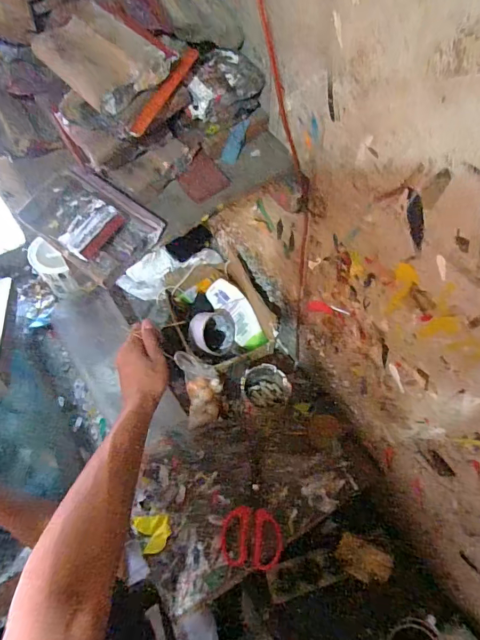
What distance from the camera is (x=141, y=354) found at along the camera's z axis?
0.590m

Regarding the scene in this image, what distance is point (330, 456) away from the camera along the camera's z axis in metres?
0.706

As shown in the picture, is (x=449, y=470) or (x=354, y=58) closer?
(x=354, y=58)

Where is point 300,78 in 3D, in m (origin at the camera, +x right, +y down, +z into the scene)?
(0.063, -0.252, 0.429)

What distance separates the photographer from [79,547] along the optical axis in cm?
34.7

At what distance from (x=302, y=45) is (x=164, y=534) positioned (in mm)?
678

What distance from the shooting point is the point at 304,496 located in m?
0.687

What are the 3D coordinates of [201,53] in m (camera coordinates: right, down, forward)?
(-0.045, -0.317, 0.486)

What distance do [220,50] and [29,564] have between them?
0.554 metres

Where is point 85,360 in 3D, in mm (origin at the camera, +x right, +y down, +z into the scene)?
(-307, 81, 814)

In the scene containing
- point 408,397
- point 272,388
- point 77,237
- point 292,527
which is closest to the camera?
point 77,237

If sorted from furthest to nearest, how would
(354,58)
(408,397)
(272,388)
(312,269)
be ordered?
(272,388)
(312,269)
(408,397)
(354,58)

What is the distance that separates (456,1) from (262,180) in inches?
10.58

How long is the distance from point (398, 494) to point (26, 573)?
58.0 cm

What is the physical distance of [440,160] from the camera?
0.333 m

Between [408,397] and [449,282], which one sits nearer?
[449,282]

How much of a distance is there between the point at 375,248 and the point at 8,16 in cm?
48.9

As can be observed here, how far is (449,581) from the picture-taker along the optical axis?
65.5 centimetres

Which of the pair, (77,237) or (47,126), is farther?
(47,126)

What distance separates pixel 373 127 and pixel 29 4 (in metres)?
0.413

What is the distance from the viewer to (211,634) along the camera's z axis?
1.093m

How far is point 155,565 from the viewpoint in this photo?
2.147 ft

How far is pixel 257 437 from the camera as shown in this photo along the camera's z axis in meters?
0.734
